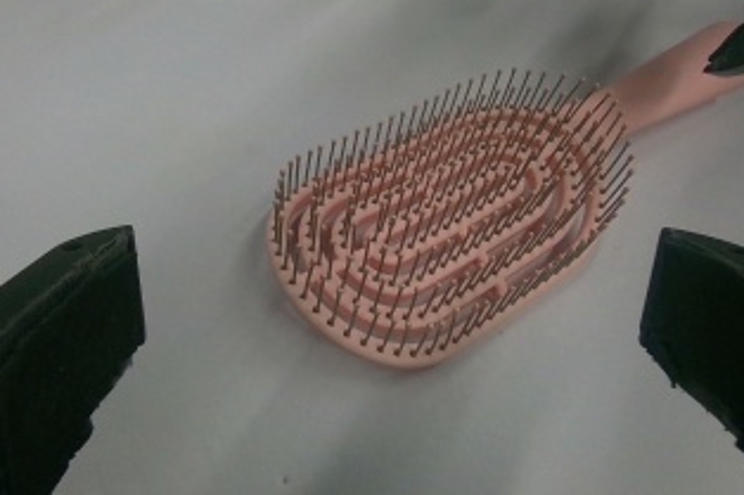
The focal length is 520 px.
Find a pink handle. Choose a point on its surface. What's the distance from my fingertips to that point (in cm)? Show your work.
Where the fingertips would meet: pixel (390, 245), depth: about 11.4 cm
Pink handle: pixel (669, 86), depth: about 19.8 cm
Forward = object depth - fingertip depth = 19.8 - 11.4 = 8.4 cm
Right of the fingertips: about 11.5 cm
Down from the fingertips: about -5.6 cm
Distance = sqrt(forward^2 + right^2 + down^2) = sqrt(8.4^2 + 11.5^2 + (-5.6)^2) = 15.3 cm
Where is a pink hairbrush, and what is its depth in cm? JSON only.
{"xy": [444, 214], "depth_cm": 16.6}
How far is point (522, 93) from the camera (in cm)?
22.1
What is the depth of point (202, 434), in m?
0.13
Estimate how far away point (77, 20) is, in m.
0.22
